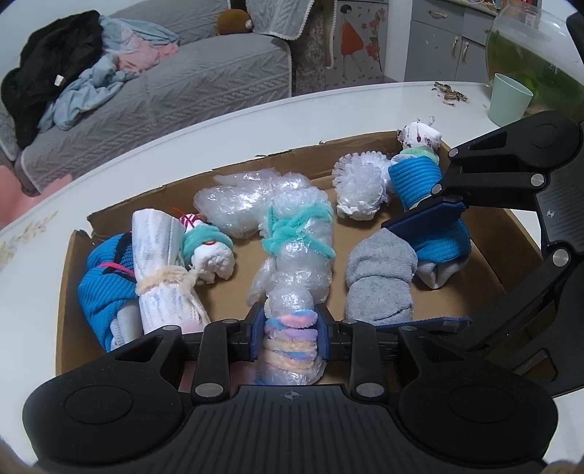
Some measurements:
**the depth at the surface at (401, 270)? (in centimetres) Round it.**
14

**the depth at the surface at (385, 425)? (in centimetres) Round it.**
5

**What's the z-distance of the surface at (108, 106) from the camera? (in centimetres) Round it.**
69

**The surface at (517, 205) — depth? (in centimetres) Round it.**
9

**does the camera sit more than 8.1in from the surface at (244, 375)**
No.

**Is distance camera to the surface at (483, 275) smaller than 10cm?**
No.

